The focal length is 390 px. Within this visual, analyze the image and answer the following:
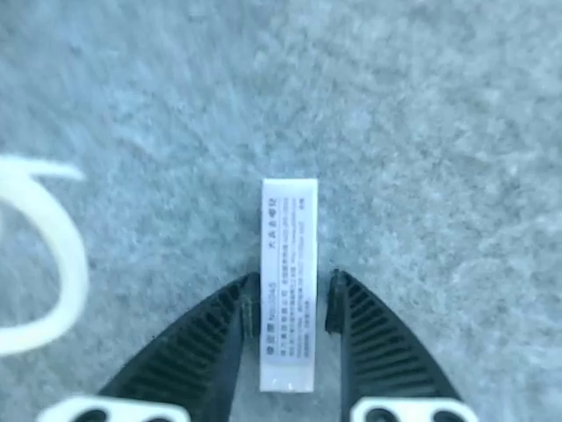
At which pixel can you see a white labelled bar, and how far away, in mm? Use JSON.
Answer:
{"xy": [290, 247], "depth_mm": 112}

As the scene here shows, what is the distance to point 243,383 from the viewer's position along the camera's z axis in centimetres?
12.9

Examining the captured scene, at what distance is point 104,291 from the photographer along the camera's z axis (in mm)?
134

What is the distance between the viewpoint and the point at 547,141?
11.6 cm

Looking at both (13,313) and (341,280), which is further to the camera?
(13,313)

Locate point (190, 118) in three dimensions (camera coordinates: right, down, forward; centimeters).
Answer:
(-3.3, -3.0, 12.9)

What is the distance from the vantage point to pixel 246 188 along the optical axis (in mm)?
127

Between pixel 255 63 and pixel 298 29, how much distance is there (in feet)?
0.056

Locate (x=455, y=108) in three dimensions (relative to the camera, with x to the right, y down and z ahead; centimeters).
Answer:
(4.9, -3.1, 11.9)

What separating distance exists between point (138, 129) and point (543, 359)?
145 millimetres

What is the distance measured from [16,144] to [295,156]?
0.098 meters

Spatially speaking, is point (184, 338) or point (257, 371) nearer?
point (184, 338)

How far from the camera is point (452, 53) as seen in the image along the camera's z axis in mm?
119

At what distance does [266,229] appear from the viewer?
4.48 inches

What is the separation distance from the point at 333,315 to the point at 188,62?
0.091m

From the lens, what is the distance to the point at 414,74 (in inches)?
4.74

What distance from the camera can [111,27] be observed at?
5.20 inches
